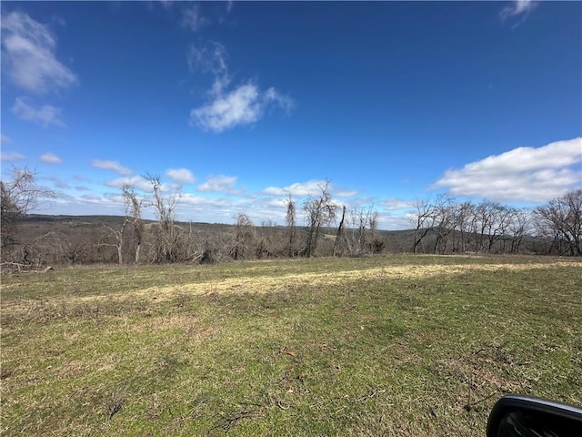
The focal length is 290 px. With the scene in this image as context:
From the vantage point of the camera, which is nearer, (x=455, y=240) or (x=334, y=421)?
(x=334, y=421)

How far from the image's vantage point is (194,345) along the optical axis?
4902 mm

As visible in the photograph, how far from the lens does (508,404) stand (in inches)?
50.8

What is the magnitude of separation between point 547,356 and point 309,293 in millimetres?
5877

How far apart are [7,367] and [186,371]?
268 centimetres

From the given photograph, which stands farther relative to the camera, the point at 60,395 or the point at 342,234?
the point at 342,234

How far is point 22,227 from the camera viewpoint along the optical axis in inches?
672

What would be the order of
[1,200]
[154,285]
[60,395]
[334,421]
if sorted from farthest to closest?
[1,200], [154,285], [60,395], [334,421]

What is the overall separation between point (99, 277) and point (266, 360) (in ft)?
41.4

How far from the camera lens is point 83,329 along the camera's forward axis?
230 inches

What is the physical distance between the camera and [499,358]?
410 cm

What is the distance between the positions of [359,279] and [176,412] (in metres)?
9.98

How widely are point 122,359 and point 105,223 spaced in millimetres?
29372

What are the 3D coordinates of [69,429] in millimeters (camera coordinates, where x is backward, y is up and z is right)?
(-2781, -2025, -2130)

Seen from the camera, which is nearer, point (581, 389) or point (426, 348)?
point (581, 389)

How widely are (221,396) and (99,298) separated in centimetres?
729

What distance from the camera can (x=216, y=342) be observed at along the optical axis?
5016 millimetres

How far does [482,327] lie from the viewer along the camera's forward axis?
550 cm

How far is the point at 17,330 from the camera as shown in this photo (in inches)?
232

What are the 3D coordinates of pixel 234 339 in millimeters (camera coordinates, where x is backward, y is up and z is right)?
(-5195, -2166, -1021)

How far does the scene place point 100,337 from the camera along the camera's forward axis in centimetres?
538

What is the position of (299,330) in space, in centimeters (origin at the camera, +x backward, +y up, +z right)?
(-564, -217, 17)

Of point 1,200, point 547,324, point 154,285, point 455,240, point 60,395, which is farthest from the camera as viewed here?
point 455,240
